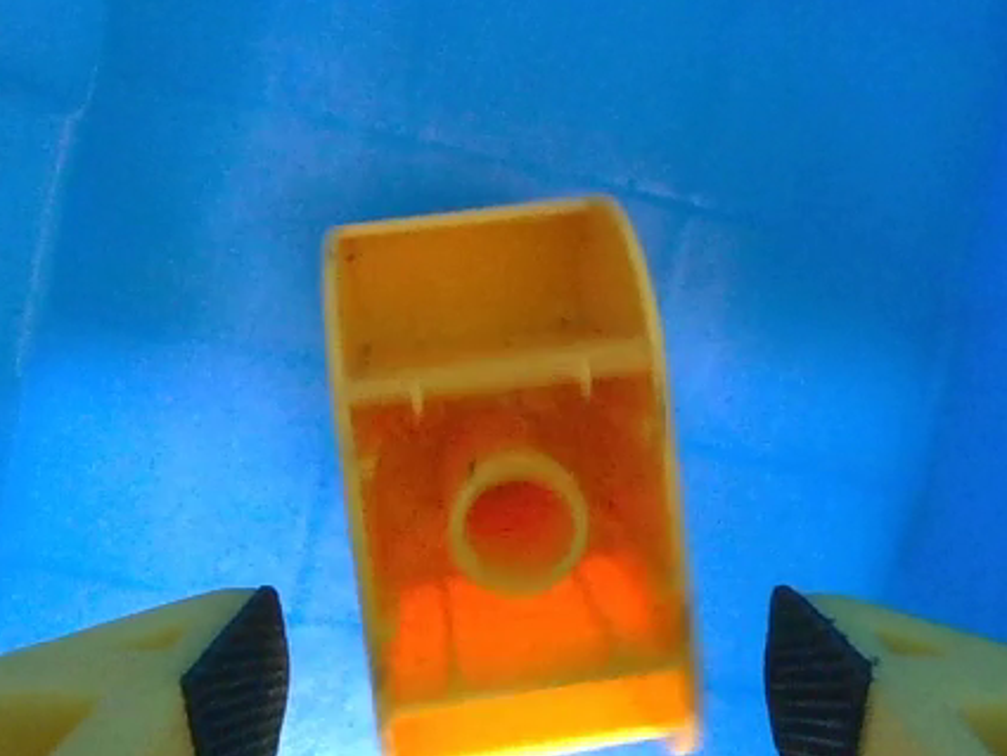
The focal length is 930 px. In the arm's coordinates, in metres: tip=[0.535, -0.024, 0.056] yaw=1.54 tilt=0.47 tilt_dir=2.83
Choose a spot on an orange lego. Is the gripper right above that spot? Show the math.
Orange lego: at (496, 335)
Where the gripper would land: (491, 538)
Gap right in the image ~ 0.000 m
Gap up in the image ~ 0.029 m
Image right, in the arm's axes = (cos(yaw), sin(yaw)) = (cos(1.54), sin(1.54)) = (0.031, 1.000)
Image up, in the arm's axes = (-sin(yaw), cos(yaw)) = (-1.000, 0.031)
Move = gap right * image right + gap up * image up = 0.000 * (0.031, 1.000) + 0.029 * (-1.000, 0.031) = (-0.029, 0.001) m
Target = tip + move = (0.535, -0.024) + (-0.029, 0.001) = (0.506, -0.023) m
Distance to move = sqrt((-0.029)**2 + 0.001**2) = 0.029 m
Lined up (within 0.02 m)? 0.029 >= 0.02, so no
